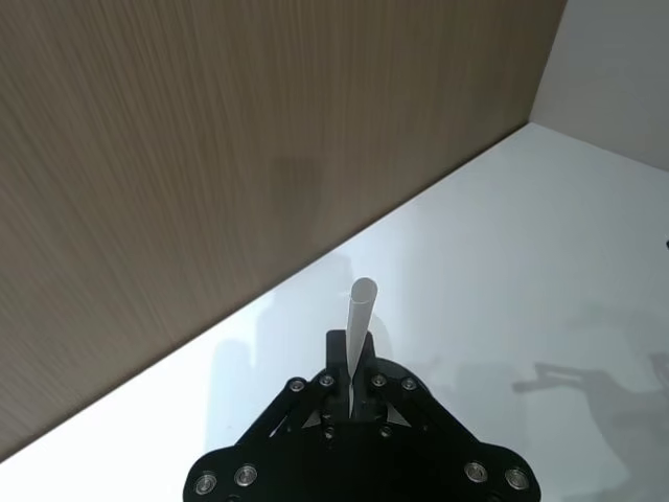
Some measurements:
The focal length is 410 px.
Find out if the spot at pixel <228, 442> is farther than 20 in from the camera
no
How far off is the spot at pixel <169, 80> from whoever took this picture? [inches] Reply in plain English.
In this image, the depth of the spot at pixel <169, 80> is roughly 10.0 in.
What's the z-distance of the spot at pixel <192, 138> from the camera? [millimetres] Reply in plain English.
The z-distance from the camera to the spot at pixel <192, 138> is 286 mm.
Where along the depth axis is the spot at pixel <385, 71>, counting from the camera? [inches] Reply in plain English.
The estimated depth of the spot at pixel <385, 71> from the camera is 14.9 in.
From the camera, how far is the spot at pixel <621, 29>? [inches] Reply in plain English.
The z-distance from the camera to the spot at pixel <621, 29> is 21.0 in.
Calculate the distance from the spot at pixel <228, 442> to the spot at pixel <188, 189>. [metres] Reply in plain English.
The distance separating the spot at pixel <228, 442> and the spot at pixel <188, 189> is roughly 0.206 m.
